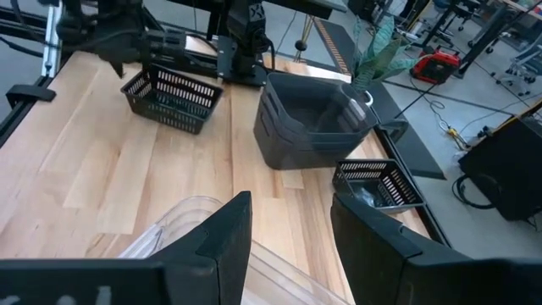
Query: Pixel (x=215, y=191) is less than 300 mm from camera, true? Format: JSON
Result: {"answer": false}
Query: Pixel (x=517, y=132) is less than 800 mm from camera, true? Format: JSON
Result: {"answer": false}
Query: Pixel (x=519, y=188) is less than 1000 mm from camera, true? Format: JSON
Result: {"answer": false}
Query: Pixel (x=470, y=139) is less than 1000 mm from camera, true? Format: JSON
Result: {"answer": false}
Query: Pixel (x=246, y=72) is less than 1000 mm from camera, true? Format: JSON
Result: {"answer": true}
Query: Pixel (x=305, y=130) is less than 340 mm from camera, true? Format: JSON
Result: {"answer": false}
